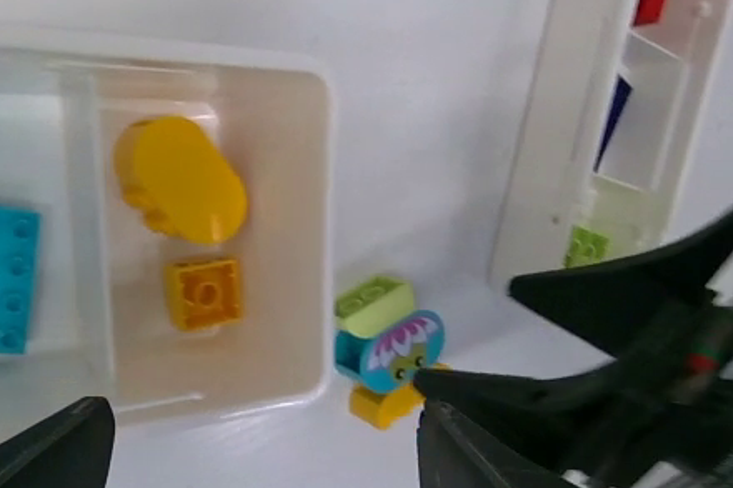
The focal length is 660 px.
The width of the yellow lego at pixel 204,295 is 1.4 inches.
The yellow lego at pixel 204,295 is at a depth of 12.9 inches.
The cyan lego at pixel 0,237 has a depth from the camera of 10.8 inches.
